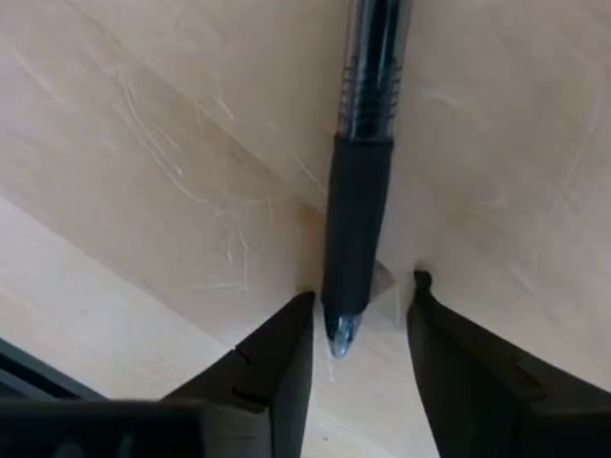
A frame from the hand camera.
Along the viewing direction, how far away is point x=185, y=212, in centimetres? 10 centimetres
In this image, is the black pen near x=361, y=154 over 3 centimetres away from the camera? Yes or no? Yes
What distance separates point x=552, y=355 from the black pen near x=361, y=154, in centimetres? 8 centimetres
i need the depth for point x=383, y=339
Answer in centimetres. 11 centimetres
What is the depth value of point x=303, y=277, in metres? 0.11 metres
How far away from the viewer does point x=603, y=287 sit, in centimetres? 10 centimetres
